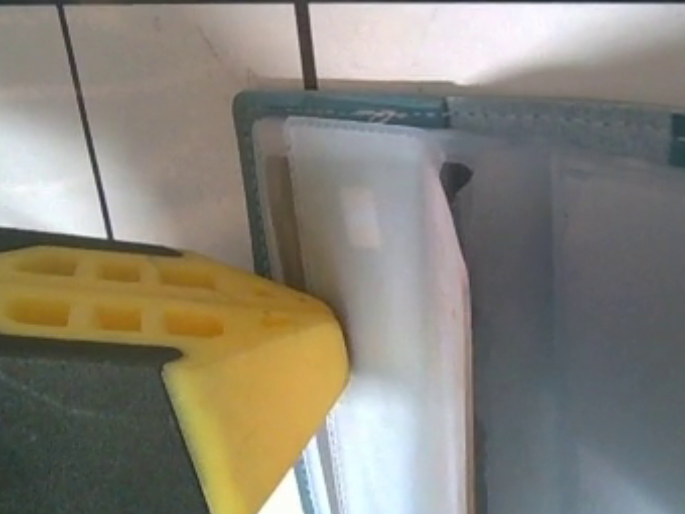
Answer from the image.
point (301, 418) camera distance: 14 cm
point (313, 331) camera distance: 14 cm
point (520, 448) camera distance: 13 cm
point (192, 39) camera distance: 18 cm
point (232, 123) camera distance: 18 cm
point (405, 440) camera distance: 15 cm
